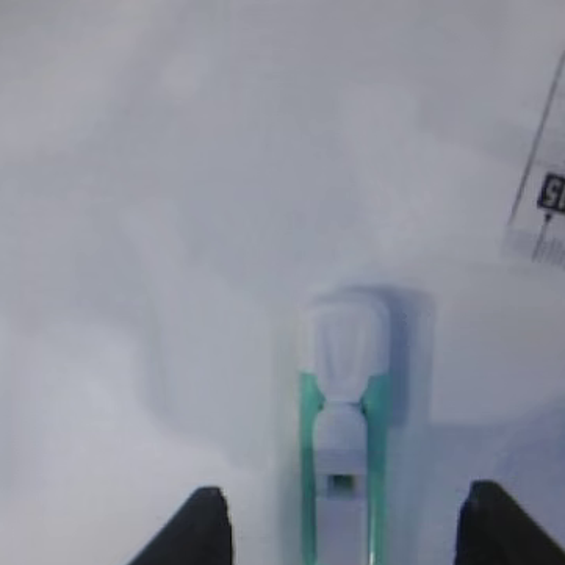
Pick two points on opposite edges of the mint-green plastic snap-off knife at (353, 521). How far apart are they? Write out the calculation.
True span ≈ 1.5 cm
Edge pixels: (302, 521), (384, 521)
Apparent span = 384 - 302 = 82 px
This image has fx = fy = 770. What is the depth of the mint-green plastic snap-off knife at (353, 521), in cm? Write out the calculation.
Depth = focal length · true span / apparent span = 770 · 1.5 / 82 = 14.1 cm
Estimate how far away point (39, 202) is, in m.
0.14
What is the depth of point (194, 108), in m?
0.13
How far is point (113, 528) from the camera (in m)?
0.15
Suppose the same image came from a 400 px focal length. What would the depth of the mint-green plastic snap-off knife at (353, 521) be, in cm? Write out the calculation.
Depth = focal length · true span / apparent span = 400 · 1.5 / 82 = 7.3 cm
